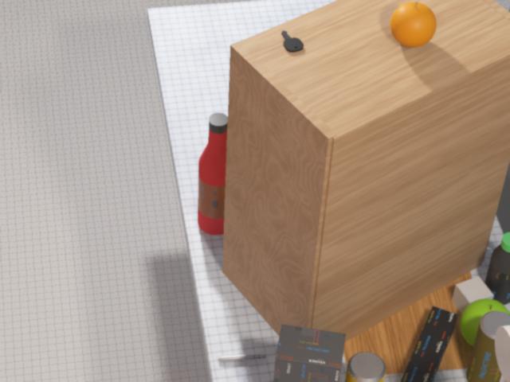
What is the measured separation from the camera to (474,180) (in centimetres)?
189.3

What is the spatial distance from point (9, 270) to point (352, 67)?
1.511 m

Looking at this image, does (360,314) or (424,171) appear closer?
(424,171)

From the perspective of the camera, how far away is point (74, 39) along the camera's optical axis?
11.731 ft

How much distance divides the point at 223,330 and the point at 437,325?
0.325 m

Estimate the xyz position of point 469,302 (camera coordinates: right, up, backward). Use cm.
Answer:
(32.8, -17.1, -198.0)

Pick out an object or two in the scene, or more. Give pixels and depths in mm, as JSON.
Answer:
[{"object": "plug", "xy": [240, 357], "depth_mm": 1931}, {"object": "bottle", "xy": [213, 177], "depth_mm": 2015}]

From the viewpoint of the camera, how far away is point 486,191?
1938mm

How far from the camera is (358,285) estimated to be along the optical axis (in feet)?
6.175

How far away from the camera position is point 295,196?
174.1 cm

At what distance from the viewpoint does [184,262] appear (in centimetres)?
303.3

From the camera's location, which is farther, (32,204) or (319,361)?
(32,204)

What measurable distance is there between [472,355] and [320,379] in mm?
260

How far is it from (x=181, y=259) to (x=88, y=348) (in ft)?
1.085

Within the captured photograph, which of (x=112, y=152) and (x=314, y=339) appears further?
(x=112, y=152)

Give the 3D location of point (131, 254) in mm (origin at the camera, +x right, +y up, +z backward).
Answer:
(-291, -149, -3043)

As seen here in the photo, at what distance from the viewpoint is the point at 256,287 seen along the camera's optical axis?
6.458 feet

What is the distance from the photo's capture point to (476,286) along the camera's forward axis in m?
2.002
